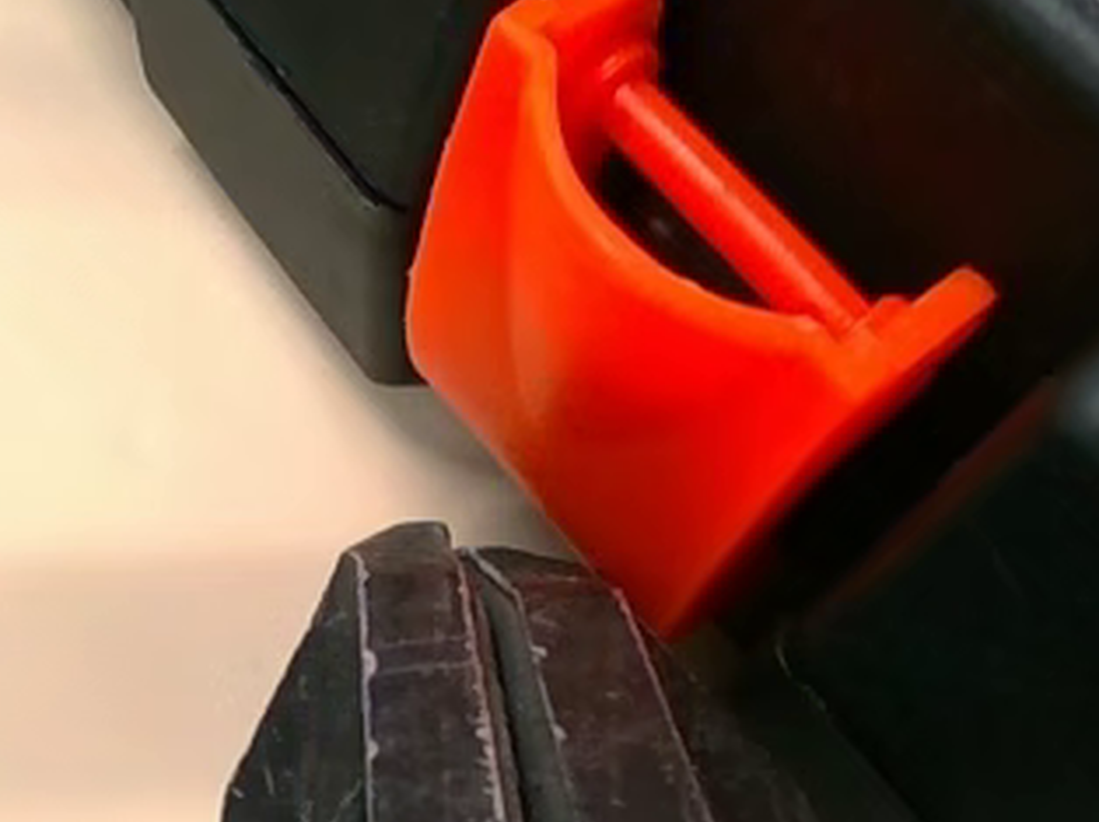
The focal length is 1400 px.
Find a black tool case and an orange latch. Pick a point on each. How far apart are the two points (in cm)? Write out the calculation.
Black tool case: at (1097, 5), depth ≈ 6.5 cm
Orange latch: at (670, 414), depth ≈ 7.6 cm
Difference across the image ≈ 2.6 cm
Depth difference = 7.6 - 6.5 = 1.1 cm
Total distance = √(difference across the image² + depth difference²) = √(2.6² + 1.1²) = 2.8 cm
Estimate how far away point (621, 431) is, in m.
0.080
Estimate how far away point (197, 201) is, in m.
0.121
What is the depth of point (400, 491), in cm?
11.1
